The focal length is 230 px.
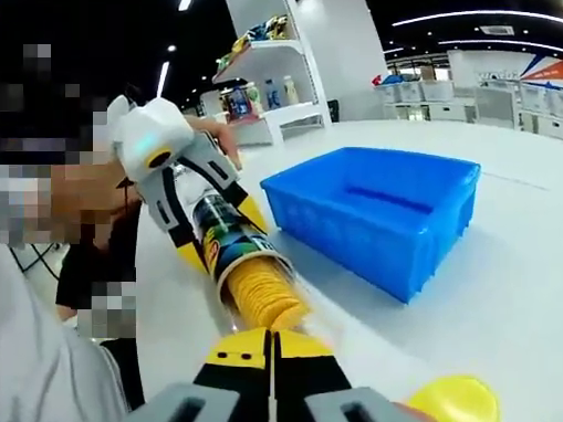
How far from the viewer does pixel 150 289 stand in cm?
27.2

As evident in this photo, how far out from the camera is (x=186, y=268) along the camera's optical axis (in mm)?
301

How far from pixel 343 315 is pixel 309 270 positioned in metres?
0.072

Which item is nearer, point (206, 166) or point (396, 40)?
point (206, 166)

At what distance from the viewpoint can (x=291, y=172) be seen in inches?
12.66

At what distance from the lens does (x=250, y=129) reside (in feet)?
3.937

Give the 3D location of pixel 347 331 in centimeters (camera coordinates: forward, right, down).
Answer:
(15.7, 5.2, 9.3)

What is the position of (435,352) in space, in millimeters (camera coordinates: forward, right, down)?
(112, 107, 97)

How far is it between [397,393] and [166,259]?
36.1cm

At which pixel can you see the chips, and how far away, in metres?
(267, 295), 0.144 metres

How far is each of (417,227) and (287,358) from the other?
4.39 inches

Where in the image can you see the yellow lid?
(454,410)

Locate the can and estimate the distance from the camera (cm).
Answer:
(227, 241), 20.0 cm

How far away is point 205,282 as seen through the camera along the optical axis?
0.863ft

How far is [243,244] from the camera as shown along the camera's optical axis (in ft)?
0.620

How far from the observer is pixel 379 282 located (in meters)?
0.178

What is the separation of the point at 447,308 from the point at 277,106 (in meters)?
1.427

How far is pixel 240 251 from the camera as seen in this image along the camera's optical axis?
181 millimetres

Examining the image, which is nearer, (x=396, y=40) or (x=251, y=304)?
(x=251, y=304)

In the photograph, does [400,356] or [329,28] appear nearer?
[400,356]
